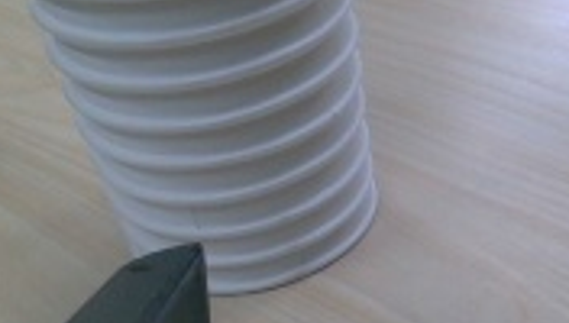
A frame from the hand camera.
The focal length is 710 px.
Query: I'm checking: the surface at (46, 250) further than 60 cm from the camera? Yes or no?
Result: no
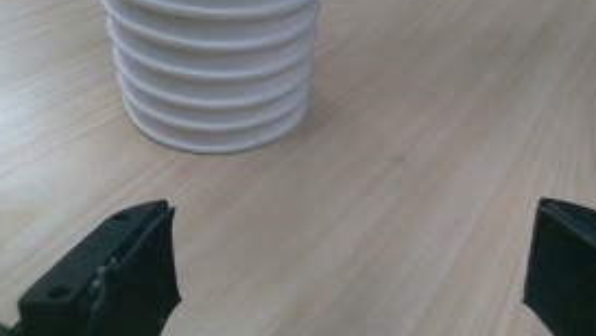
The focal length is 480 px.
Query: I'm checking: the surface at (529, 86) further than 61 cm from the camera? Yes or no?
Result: no
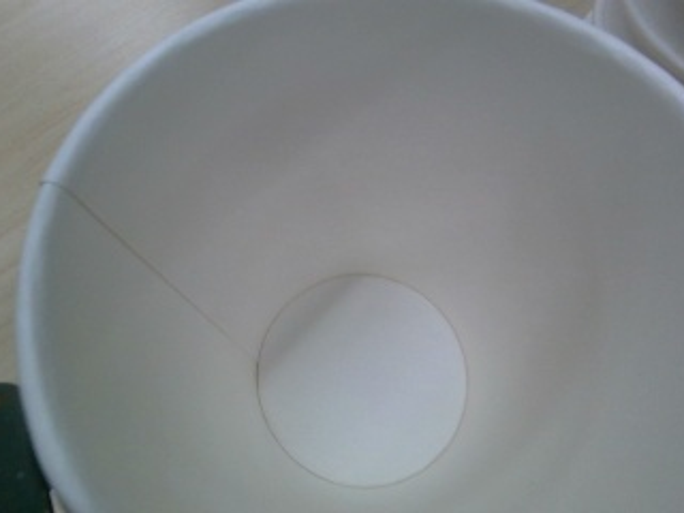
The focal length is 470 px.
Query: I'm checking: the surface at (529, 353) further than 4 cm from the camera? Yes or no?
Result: yes
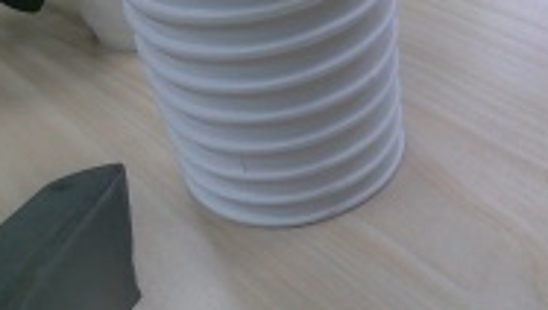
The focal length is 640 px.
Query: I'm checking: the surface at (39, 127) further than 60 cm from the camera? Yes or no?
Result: no
